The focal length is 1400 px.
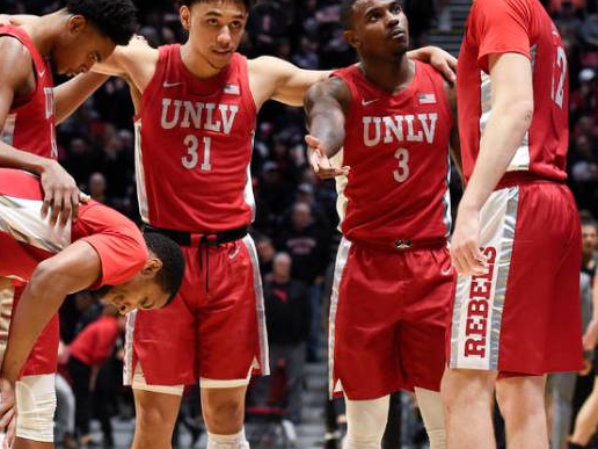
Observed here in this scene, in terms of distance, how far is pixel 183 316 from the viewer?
5387 millimetres

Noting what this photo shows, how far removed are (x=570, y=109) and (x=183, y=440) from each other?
613 centimetres

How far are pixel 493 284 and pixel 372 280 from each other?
0.90 m

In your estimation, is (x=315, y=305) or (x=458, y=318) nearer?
(x=458, y=318)

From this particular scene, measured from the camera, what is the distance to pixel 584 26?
17909mm

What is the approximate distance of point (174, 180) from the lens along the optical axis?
18.0 feet

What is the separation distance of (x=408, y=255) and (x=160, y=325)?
99cm

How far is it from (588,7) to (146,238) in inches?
571

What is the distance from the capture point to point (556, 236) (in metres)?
4.62

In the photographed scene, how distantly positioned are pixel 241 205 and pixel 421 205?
0.70 m

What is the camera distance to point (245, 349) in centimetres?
543

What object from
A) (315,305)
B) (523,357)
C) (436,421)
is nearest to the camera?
(523,357)

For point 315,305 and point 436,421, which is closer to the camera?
point 436,421

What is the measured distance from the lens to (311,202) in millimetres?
15425

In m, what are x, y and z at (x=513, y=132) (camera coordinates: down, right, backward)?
(-0.29, 0.68, -4.49)

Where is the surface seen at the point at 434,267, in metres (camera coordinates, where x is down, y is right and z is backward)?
(0.16, 0.52, -5.41)

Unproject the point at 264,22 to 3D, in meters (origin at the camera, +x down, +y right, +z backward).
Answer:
(-2.56, -0.44, -17.89)

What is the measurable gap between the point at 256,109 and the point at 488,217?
1.37 m

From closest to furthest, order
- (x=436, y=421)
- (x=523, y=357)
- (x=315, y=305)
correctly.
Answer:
1. (x=523, y=357)
2. (x=436, y=421)
3. (x=315, y=305)

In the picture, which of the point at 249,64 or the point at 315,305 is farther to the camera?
the point at 315,305

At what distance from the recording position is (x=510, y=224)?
4597mm

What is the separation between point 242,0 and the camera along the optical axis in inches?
215

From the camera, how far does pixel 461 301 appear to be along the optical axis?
4.61m
